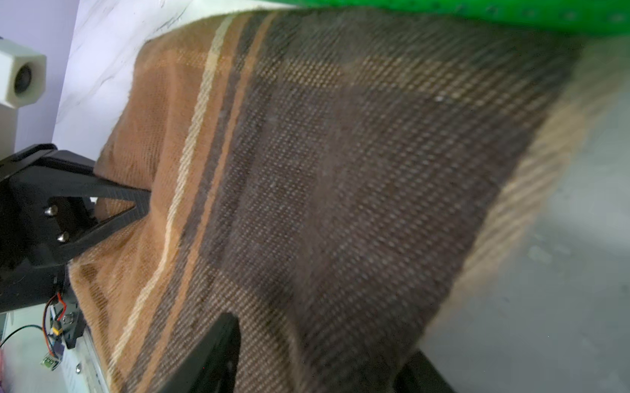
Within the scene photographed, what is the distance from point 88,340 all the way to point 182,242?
0.277 meters

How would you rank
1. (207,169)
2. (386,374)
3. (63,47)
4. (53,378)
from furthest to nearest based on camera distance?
(63,47)
(53,378)
(207,169)
(386,374)

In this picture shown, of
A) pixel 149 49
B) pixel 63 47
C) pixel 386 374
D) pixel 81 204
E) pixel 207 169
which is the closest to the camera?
pixel 386 374

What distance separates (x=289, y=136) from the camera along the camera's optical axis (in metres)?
0.100

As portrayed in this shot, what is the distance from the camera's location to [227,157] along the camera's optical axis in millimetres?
118

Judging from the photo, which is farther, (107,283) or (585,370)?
(107,283)

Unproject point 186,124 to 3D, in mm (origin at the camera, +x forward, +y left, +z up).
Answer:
(135, 71, 37)

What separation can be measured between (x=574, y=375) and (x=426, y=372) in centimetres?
5.2

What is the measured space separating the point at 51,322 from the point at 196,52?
1.412 feet

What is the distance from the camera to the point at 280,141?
10.2 cm

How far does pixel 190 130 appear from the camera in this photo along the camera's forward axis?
0.133 m

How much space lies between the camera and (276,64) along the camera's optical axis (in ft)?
0.343

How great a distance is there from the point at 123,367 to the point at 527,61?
22.2 cm

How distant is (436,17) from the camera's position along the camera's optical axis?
74mm

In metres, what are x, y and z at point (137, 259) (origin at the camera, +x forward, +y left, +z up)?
(0.163, 0.118, -0.039)

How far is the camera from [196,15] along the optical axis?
0.203 m

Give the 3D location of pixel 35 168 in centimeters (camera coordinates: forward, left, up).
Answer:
(15.8, 18.8, 1.8)

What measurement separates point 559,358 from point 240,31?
167 millimetres

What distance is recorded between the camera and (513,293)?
90mm

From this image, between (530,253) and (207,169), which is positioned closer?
(530,253)

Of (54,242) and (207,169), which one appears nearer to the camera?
(207,169)

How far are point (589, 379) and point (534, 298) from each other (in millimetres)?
22

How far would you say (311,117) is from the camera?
9.5cm
